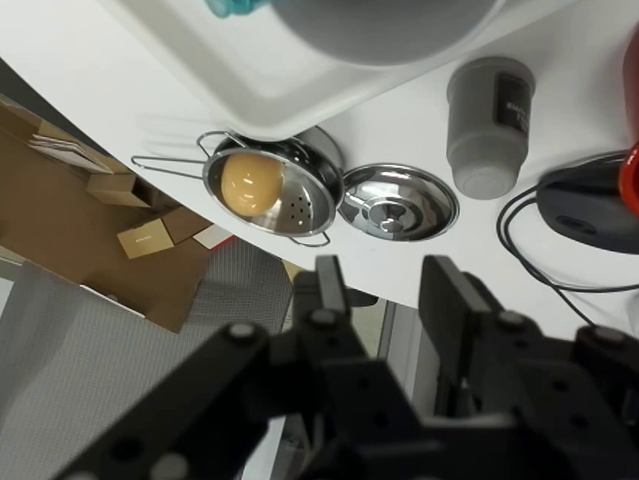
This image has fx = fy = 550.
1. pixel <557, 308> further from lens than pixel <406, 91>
yes
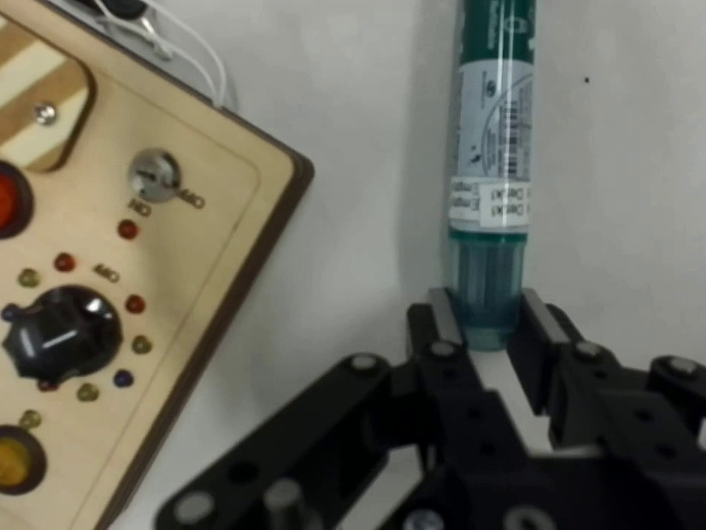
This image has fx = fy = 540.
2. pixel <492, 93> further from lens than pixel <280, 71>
no
